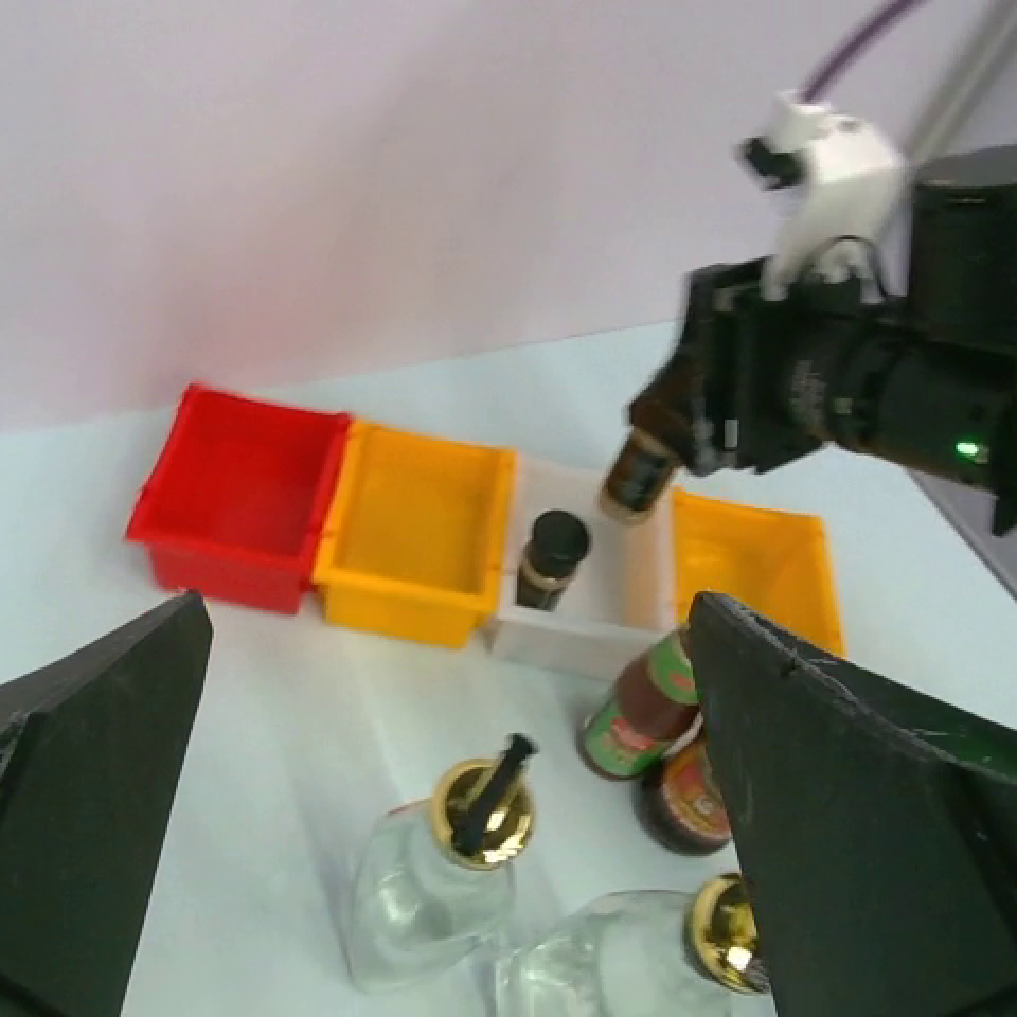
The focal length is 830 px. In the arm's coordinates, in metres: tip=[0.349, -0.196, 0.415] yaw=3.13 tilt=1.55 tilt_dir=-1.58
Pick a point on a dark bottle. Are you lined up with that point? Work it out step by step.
Dark bottle: pixel (560, 539)
Where the gripper would land if lowered vertically: (330, 988)
Error right in the image: about 0.120 m
Error up in the image: about 0.245 m
Image right, in the arm's axes = (cos(yaw), sin(yaw)) = (cos(3.13), sin(3.13)) = (-1.000, 0.012)
Image up, in the arm's axes = (-sin(yaw), cos(yaw)) = (-0.012, -1.000)
Move = error right * image right + error up * image up = 0.120 * (-1.000, 0.012) + 0.245 * (-0.012, -1.000) = (-0.123, -0.244) m
New position = tip + move = (0.349, -0.196) + (-0.123, -0.244) = (0.226, -0.440) m
Distance to move = sqrt((-0.123)^2 + (-0.244)^2) = 0.273 m
Lined up (within 0.02 m)? 0.273 >= 0.02, so no
